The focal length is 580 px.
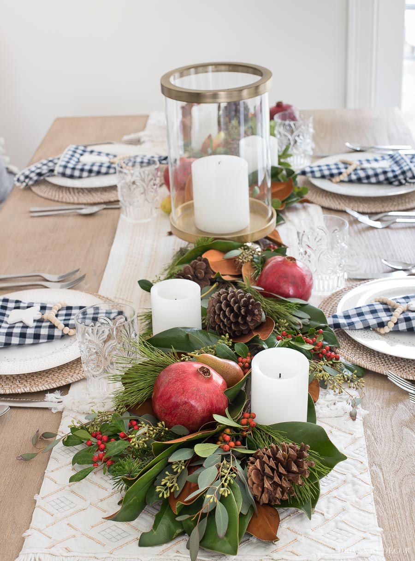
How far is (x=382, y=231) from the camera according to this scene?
3.99 ft

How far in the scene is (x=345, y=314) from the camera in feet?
2.88

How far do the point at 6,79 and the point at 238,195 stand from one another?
2175 mm

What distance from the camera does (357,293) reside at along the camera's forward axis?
3.16ft

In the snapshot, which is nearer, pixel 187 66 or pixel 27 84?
pixel 187 66

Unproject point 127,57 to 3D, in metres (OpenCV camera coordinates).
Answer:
(-0.38, -1.04, 2.71)

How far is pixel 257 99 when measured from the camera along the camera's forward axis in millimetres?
1027

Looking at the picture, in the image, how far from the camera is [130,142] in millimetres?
1756

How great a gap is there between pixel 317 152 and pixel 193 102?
2.39ft

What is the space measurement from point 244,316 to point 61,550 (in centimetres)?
36

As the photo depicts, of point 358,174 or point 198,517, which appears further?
point 358,174

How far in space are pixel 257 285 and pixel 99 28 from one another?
216 centimetres

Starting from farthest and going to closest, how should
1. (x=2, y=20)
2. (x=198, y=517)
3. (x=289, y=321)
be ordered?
(x=2, y=20)
(x=289, y=321)
(x=198, y=517)

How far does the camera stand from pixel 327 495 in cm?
62

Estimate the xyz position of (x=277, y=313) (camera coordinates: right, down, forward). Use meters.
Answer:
(0.10, 0.05, 0.84)

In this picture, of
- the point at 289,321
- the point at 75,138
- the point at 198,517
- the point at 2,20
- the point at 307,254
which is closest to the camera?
the point at 198,517

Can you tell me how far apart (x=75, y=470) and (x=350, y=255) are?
68cm

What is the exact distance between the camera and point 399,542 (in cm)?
57

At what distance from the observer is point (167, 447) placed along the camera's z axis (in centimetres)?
62

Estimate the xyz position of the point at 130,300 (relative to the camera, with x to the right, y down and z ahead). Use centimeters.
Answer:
(-14, 3, 103)

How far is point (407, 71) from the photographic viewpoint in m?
4.67

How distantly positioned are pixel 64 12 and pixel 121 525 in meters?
2.56

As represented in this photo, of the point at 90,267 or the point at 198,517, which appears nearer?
the point at 198,517
